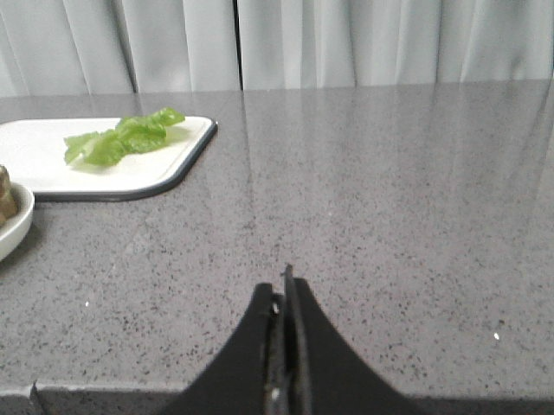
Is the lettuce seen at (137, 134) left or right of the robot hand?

Left.

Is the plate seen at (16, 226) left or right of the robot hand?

Left.

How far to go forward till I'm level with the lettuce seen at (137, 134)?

374 mm.

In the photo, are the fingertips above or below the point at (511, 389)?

Above.

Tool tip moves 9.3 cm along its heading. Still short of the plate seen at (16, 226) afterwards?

Yes.

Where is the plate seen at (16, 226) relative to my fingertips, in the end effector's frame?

Left 183 mm / down 53 mm / forward 172 mm.

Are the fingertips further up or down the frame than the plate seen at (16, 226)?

Down.

